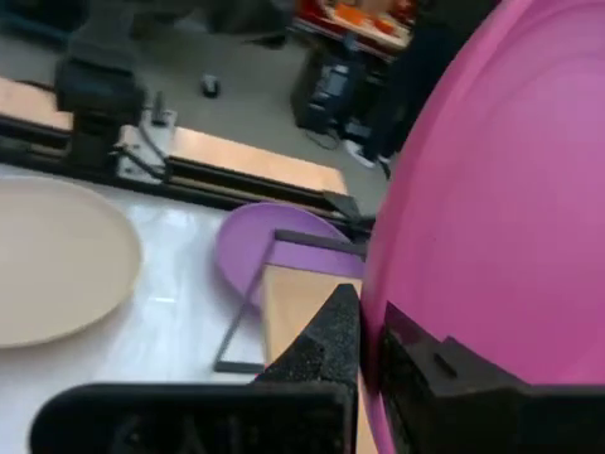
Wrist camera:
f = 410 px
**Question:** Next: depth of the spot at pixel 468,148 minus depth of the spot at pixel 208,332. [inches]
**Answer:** -11.5 inches.

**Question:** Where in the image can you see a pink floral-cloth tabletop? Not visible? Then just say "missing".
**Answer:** missing

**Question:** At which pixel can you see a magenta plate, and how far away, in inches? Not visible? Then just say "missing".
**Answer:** 569,191, 5.1 inches

